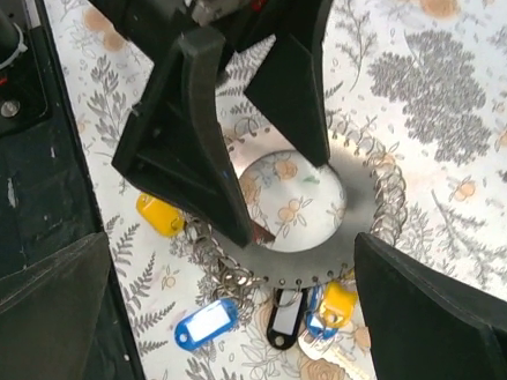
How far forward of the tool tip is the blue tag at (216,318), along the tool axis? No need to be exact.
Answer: The approach-axis offset between the TCP and the blue tag at (216,318) is 5 cm.
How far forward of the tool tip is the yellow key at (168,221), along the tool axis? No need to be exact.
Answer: The approach-axis offset between the TCP and the yellow key at (168,221) is 13 cm.
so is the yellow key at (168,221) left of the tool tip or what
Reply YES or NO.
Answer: YES.
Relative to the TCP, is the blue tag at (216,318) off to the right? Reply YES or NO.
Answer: NO.
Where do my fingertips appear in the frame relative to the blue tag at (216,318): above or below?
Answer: The fingertips appear above the blue tag at (216,318) in the frame.
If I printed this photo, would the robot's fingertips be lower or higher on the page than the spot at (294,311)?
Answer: In the photo, the robot's fingertips appear higher than the spot at (294,311).
